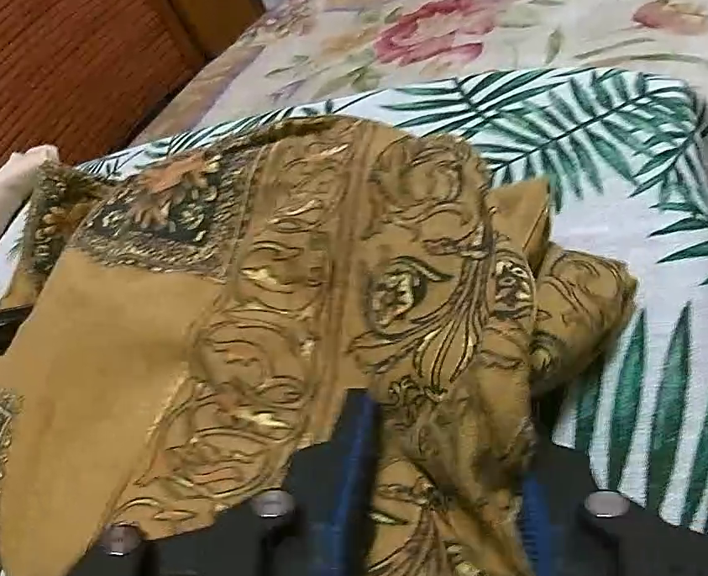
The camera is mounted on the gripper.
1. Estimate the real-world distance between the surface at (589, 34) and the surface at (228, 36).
1215 millimetres
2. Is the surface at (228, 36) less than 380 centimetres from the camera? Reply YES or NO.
YES
